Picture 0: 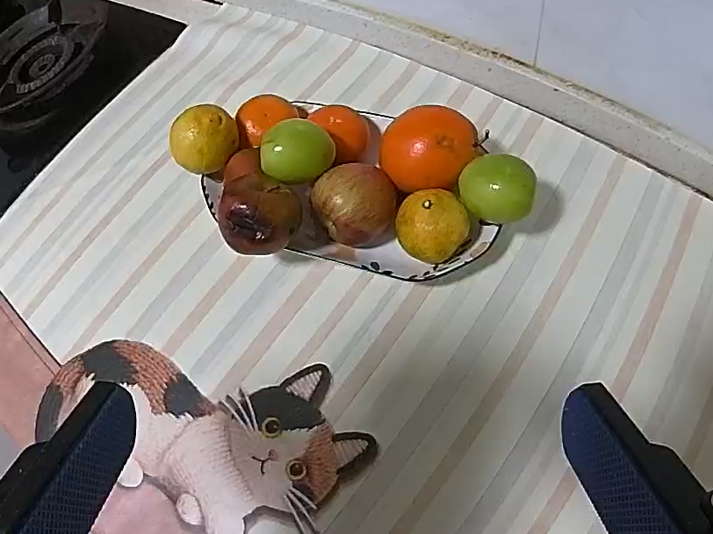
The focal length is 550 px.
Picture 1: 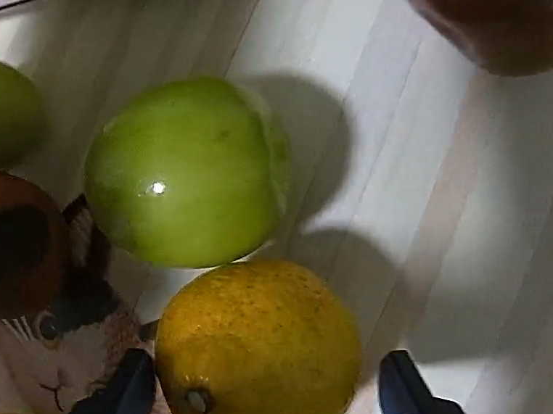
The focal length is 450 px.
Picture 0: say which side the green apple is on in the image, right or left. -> right
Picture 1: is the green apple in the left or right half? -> left
